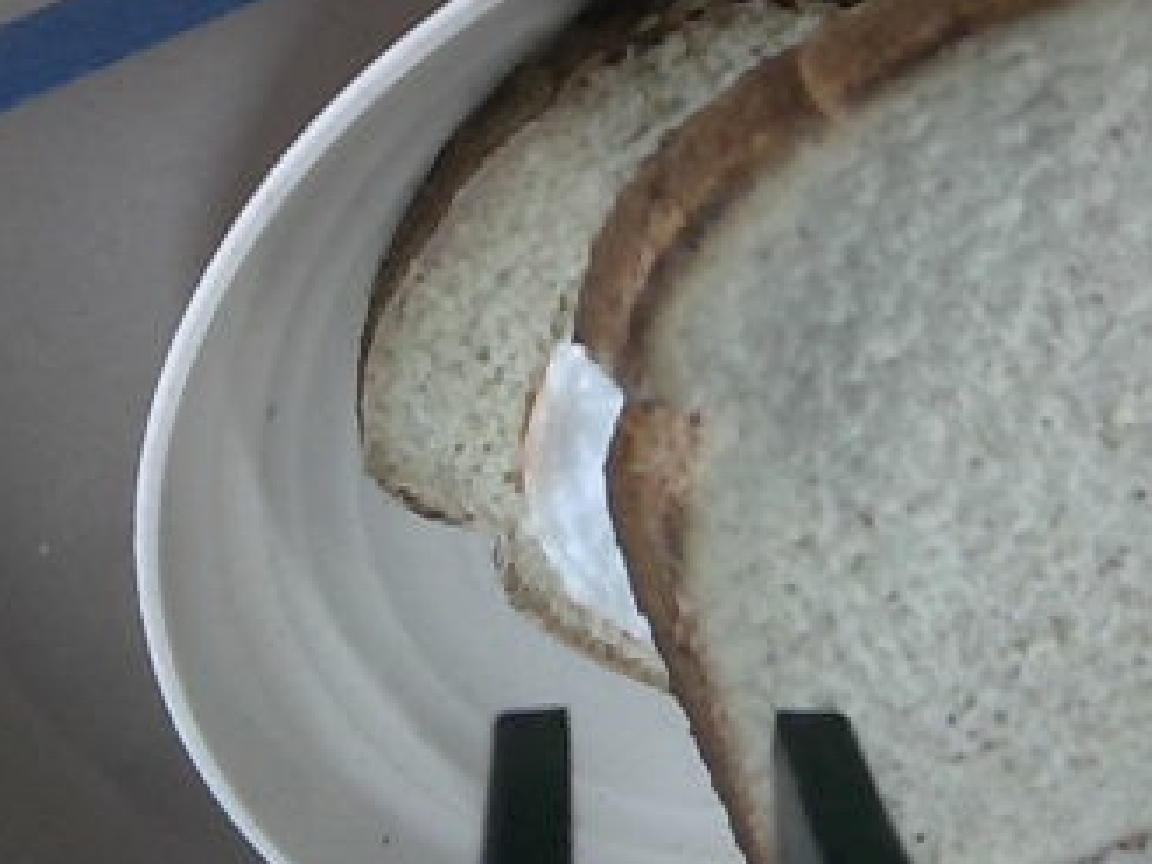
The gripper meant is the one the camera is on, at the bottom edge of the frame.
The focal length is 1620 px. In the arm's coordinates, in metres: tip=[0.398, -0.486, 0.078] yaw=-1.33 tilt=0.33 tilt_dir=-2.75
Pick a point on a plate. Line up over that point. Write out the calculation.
Plate: pixel (337, 645)
Spot straight below the gripper: (639, 626)
Error right in the image ≈ -0.041 m
Error up in the image ≈ -0.035 m
Image right, in the arm's axes = (cos(yaw), sin(yaw)) = (cos(-1.33), sin(-1.33)) = (0.238, -0.971)
Image up, in the arm's axes = (-sin(yaw), cos(yaw)) = (0.971, 0.238)
Move = error right · image right + error up · image up = -0.041 · (0.238, -0.971) + (-0.035) · (0.971, 0.238) = (-0.044, 0.031) m
Target = tip + move = (0.398, -0.486) + (-0.044, 0.031) = (0.354, -0.455) m
Distance to move = √((-0.044)² + 0.031²) = 0.054 m
Lined up already (within 0.02 m)? 0.054 ≥ 0.02, so no
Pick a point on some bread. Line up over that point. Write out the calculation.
Bread: pixel (1027, 323)
Spot straight below the gripper: (639, 626)
Error right in the image ≈ 0.044 m
Error up in the image ≈ 0.033 m
Image right, in the arm's axes = (cos(yaw), sin(yaw)) = (cos(-1.33), sin(-1.33)) = (0.238, -0.971)
Image up, in the arm's axes = (-sin(yaw), cos(yaw)) = (0.971, 0.238)
Move = error right · image right + error up · image up = 0.044 · (0.238, -0.971) + 0.033 · (0.971, 0.238) = (0.043, -0.035) m
Target = tip + move = (0.398, -0.486) + (0.043, -0.035) = (0.441, -0.521) m
Distance to move = √(0.043² + (-0.035)²) = 0.055 m
Lined up already (within 0.02 m)? 0.055 ≥ 0.02, so no
